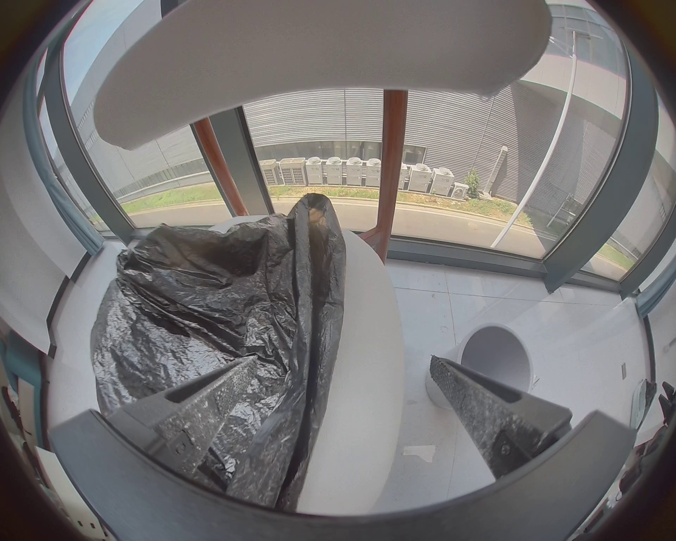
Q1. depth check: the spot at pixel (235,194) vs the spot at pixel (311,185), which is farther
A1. the spot at pixel (311,185)

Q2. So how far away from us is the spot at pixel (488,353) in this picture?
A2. ~37.4 cm

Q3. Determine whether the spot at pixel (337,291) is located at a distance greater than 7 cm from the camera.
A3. yes

